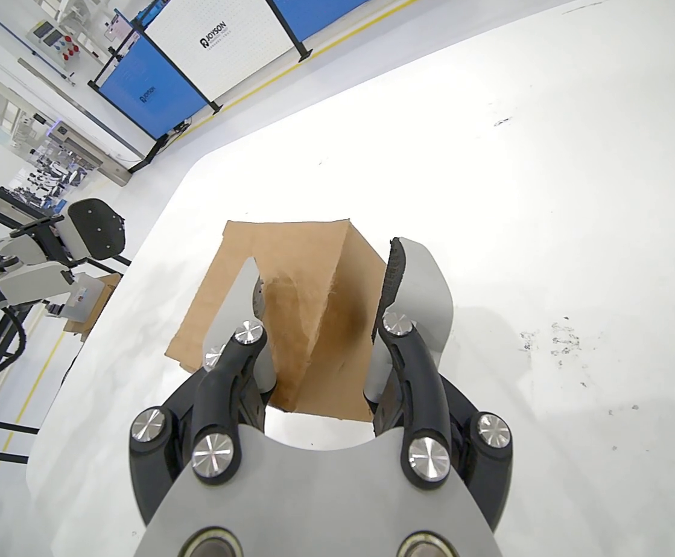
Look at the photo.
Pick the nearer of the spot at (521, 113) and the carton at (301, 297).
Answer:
Closer: the carton at (301, 297)
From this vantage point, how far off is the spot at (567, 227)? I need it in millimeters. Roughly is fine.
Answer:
I'd say 154 mm.
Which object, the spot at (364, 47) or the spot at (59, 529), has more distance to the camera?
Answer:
the spot at (364, 47)
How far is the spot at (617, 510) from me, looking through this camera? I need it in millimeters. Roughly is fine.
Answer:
Somewhere near 100 mm.
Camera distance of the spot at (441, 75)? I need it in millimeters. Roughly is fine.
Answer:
The spot at (441, 75) sits about 276 mm away.
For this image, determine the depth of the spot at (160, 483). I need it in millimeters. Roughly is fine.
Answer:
The spot at (160, 483) sits about 61 mm away.
